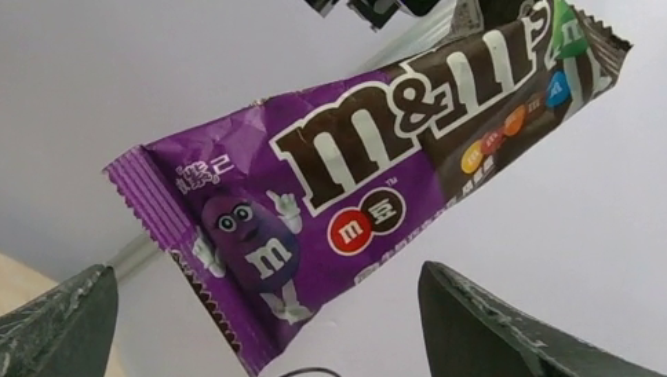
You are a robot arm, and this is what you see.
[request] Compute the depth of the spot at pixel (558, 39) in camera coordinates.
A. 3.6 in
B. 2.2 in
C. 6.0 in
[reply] C. 6.0 in
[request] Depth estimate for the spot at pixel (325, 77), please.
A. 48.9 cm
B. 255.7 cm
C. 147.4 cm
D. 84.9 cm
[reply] D. 84.9 cm
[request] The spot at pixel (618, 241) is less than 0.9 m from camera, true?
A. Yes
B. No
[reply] A. Yes
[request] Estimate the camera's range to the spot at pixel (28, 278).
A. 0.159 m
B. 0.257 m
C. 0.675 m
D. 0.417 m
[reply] C. 0.675 m
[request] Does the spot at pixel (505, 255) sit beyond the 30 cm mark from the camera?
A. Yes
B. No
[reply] A. Yes
